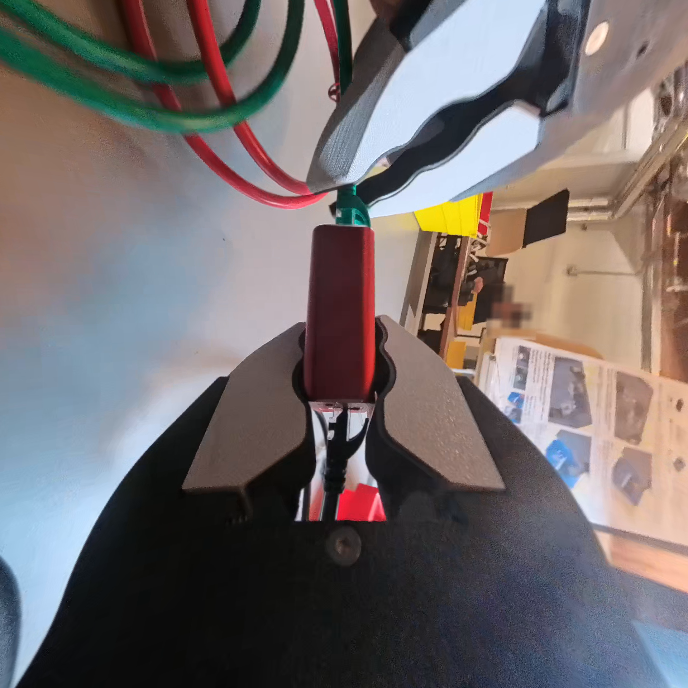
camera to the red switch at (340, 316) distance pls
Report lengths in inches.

3.7 inches

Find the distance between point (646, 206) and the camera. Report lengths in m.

4.227 meters

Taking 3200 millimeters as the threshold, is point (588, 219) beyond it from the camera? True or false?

true

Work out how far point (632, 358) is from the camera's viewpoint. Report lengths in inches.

151.6 inches

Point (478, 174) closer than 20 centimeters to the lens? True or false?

true

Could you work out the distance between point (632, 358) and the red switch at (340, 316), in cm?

537.9 centimeters

